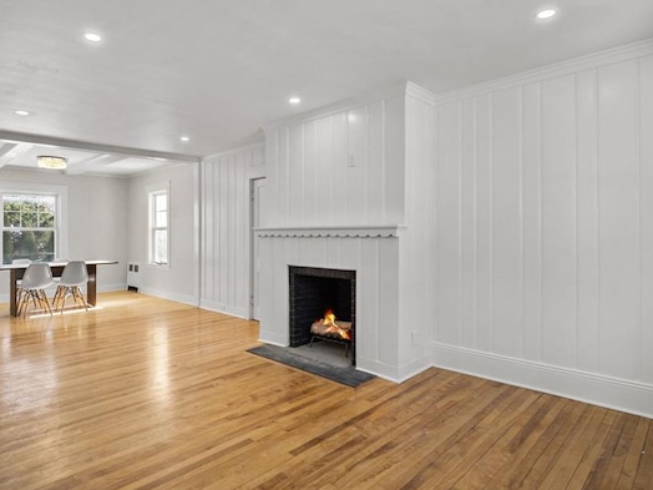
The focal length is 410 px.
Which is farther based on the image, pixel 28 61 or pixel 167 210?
pixel 167 210

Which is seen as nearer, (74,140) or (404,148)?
(404,148)

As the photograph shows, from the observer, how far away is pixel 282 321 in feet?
15.5

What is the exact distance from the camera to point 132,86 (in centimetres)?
362

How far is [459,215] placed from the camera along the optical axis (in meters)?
3.92

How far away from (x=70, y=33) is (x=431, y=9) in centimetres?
233

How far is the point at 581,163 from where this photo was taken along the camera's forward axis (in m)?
3.29

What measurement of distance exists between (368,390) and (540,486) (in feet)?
4.72

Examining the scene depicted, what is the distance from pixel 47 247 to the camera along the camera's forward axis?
27.3 ft

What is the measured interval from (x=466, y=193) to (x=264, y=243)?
233 cm

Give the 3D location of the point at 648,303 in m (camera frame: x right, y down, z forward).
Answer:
(2.27, 0.41, 3.04)

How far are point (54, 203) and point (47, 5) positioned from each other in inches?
291

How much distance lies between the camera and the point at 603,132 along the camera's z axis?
319 centimetres

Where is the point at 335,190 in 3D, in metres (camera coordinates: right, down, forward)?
(0.09, -0.56, 4.20)

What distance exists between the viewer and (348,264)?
159 inches

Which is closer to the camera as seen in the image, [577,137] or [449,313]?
[577,137]

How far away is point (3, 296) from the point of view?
7.72m

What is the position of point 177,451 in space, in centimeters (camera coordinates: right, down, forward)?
(-88, 122, 241)

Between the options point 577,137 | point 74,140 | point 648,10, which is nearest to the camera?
point 648,10

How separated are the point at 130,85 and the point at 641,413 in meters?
4.80

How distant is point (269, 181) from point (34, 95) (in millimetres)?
2478

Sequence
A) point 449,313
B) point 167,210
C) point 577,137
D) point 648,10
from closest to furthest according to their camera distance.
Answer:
1. point 648,10
2. point 577,137
3. point 449,313
4. point 167,210

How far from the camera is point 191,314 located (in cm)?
651
